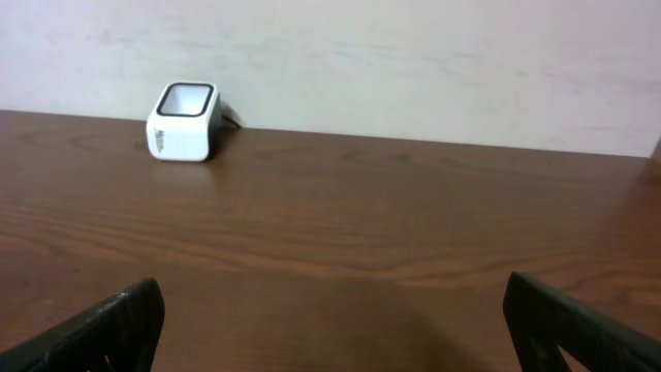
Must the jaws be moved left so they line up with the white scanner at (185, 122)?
yes
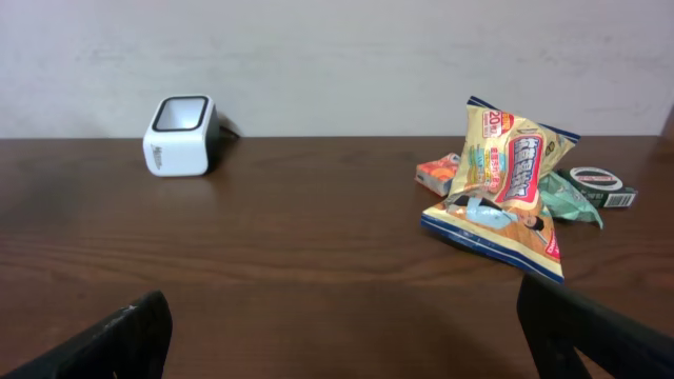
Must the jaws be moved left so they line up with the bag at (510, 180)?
no
